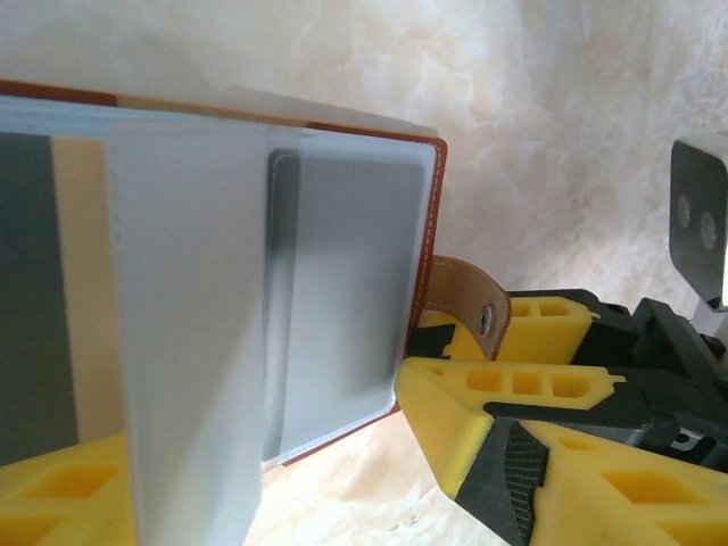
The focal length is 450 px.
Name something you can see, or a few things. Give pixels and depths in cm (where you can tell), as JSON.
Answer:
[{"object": "grey credit card", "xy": [341, 296], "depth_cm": 12.9}, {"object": "raised translucent sleeve leaf", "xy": [188, 341]}]

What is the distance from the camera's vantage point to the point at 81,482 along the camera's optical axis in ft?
0.238

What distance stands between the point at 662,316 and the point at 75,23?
180mm

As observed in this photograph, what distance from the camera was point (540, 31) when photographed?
173 millimetres

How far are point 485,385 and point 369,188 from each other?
68 millimetres

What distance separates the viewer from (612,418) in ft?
0.363

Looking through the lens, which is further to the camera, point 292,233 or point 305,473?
point 305,473

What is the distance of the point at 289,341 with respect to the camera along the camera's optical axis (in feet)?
0.393

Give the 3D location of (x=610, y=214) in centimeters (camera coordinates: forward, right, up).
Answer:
(27.3, 15.6, 3.8)

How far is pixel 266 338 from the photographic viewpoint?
0.114m

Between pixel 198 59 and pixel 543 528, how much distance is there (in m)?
0.114

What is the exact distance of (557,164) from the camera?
21.2 centimetres

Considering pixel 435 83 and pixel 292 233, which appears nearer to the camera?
pixel 292 233

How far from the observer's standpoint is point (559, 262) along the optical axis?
243 mm

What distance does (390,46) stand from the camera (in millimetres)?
127

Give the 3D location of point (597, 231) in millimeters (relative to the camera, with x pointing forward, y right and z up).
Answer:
(268, 145, 27)

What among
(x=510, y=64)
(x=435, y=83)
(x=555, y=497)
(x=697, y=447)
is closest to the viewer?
(x=555, y=497)

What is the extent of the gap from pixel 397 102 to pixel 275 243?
0.060 meters
